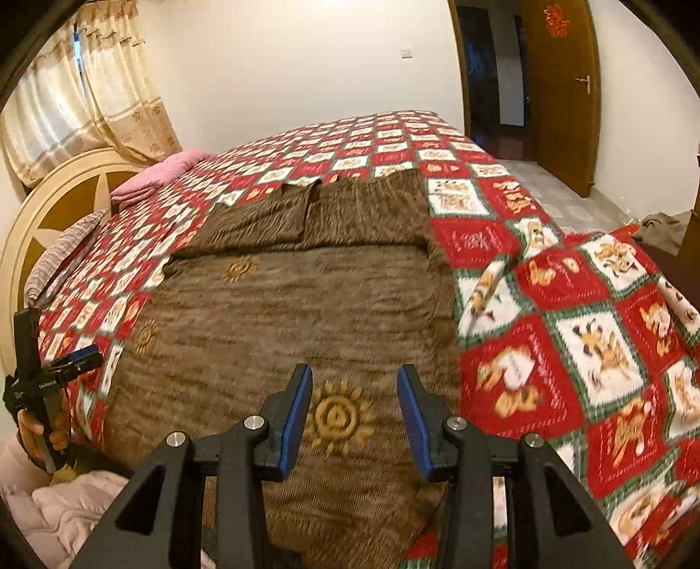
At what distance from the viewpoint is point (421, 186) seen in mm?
350

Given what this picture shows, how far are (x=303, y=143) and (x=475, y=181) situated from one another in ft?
2.30

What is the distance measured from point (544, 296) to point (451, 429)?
0.18 metres

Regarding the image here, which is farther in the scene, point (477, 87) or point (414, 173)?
point (477, 87)

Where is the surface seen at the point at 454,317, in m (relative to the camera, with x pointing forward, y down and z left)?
(0.204, 0.012, -0.081)

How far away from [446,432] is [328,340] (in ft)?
0.50

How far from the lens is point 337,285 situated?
25.6 centimetres

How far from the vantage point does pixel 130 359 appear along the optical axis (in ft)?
0.82

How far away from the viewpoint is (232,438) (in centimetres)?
6.5

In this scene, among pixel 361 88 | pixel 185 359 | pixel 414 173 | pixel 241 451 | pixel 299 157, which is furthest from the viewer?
pixel 361 88

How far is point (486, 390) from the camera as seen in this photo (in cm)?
15.8

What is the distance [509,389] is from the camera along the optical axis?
15.0cm

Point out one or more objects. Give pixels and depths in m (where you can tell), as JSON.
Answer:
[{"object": "brown door", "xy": [565, 92]}, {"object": "brown garment", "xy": [298, 307], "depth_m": 0.248}, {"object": "sun motif", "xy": [339, 418], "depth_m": 0.180}, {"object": "pink pillow", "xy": [162, 173], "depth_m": 1.089}, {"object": "headboard", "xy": [57, 197]}]

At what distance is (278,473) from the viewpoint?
6.2 centimetres

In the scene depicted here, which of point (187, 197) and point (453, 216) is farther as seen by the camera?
point (187, 197)

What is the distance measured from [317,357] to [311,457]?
0.255 ft

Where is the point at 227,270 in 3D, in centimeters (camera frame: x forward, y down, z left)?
(32.0, -4.2, 16.0)

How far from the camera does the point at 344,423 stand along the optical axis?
17.7 cm
